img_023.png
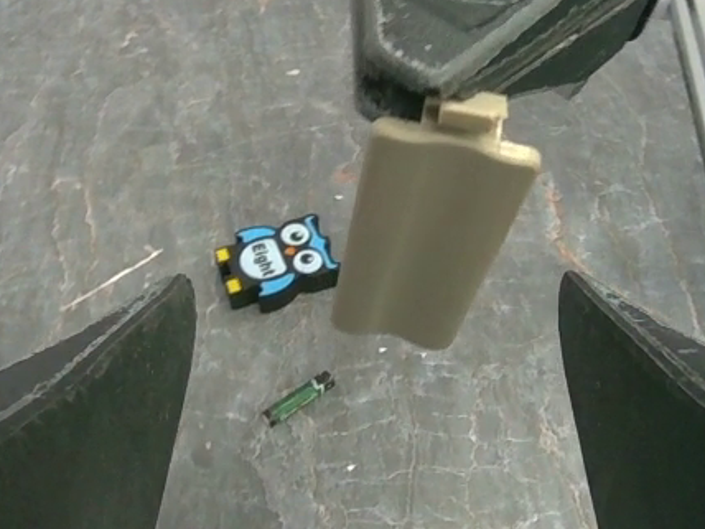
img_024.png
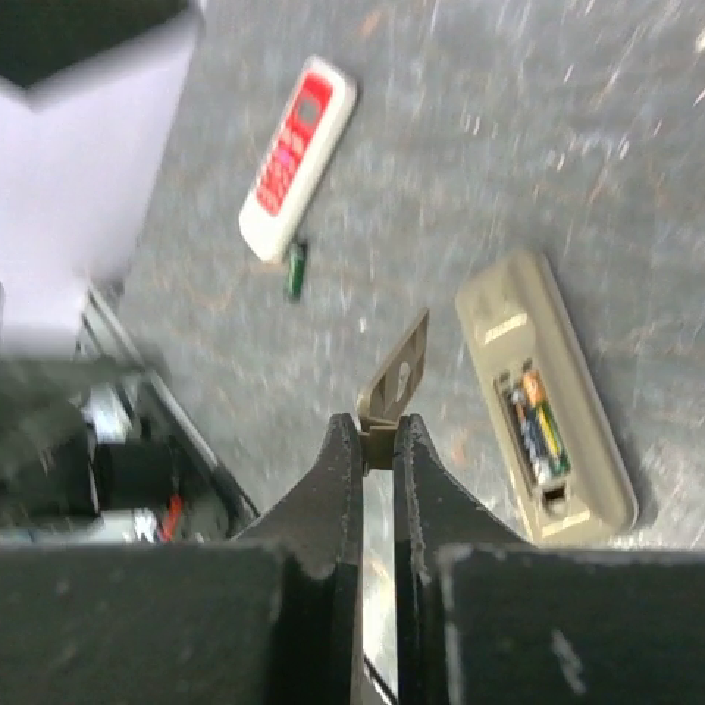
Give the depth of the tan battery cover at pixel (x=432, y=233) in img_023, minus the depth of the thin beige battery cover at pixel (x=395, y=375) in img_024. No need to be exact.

-5 cm

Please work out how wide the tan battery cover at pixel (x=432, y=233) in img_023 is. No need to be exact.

2 cm

